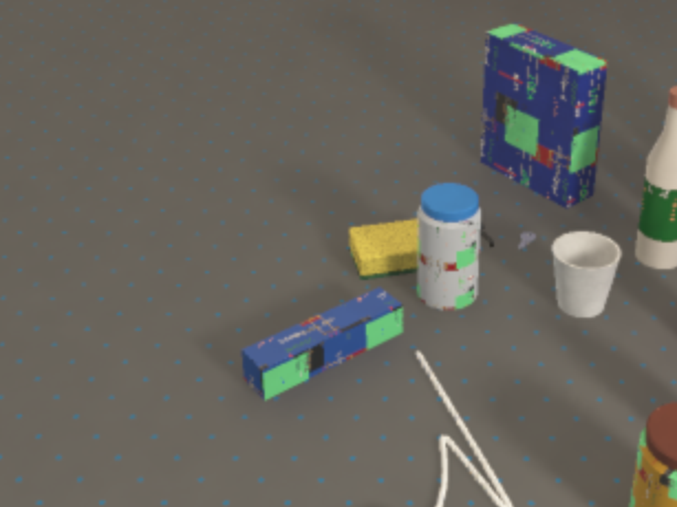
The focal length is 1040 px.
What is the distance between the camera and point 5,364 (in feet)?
3.861

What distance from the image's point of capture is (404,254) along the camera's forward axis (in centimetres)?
127.0

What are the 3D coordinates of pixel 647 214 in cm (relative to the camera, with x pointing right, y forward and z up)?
(37.8, 125.1, 4.6)

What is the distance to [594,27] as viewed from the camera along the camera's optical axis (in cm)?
194.5

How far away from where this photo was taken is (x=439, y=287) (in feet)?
3.937

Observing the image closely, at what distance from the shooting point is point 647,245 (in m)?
1.270

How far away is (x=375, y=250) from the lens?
1.275 m

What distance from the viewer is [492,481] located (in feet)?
3.271

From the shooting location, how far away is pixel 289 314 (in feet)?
4.037

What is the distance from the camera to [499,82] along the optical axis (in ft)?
4.645
